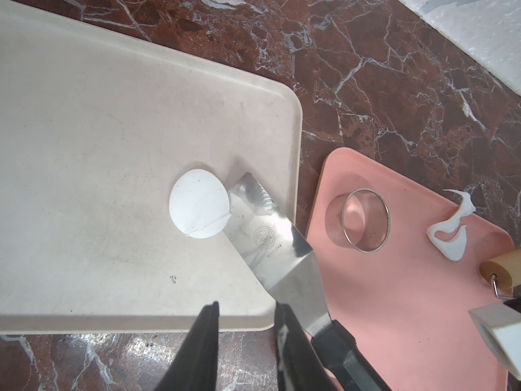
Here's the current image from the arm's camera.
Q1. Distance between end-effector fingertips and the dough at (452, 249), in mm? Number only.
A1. 395

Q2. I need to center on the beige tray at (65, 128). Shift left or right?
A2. left

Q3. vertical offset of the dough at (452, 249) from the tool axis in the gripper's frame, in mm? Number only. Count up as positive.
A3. -140

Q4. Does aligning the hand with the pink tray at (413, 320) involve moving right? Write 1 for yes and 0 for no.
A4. 1

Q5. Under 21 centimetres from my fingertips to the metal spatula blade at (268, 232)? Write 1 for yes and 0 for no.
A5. 1

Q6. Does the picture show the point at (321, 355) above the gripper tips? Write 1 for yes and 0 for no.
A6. 0

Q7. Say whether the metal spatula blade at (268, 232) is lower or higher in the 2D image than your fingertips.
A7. higher

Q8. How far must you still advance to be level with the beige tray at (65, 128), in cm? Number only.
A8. 16

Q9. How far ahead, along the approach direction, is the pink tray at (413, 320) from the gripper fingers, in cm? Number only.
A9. 14

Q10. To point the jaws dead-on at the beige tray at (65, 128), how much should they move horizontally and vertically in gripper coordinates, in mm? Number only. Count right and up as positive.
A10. [-174, 39]

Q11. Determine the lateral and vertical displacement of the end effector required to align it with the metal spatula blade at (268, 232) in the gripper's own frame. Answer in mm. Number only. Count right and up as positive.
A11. [22, -43]

